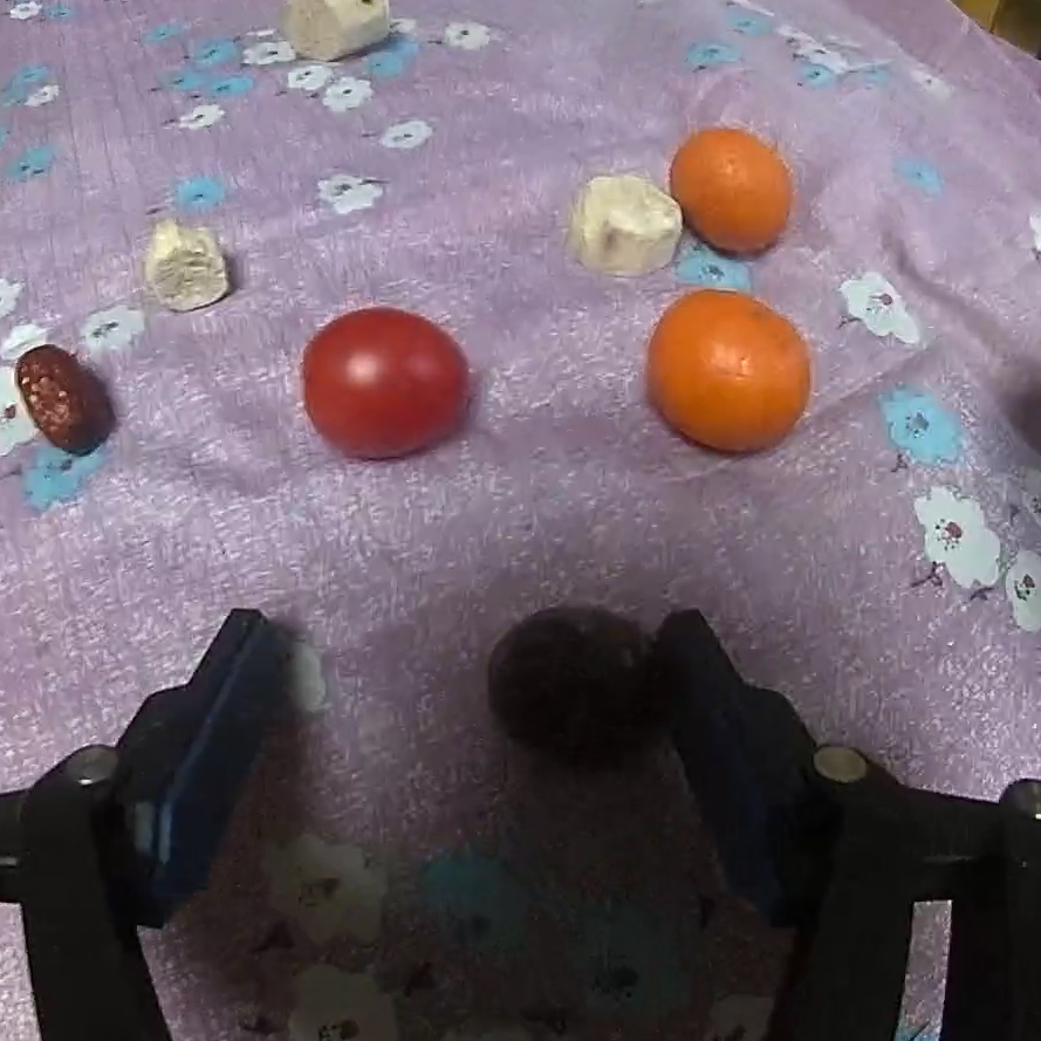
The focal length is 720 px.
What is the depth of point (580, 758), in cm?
10.8
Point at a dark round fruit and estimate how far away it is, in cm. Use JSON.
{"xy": [575, 679], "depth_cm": 10.0}
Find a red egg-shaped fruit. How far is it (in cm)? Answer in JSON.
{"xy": [387, 384], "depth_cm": 12.9}
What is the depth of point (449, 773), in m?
0.11
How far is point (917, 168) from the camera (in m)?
0.22
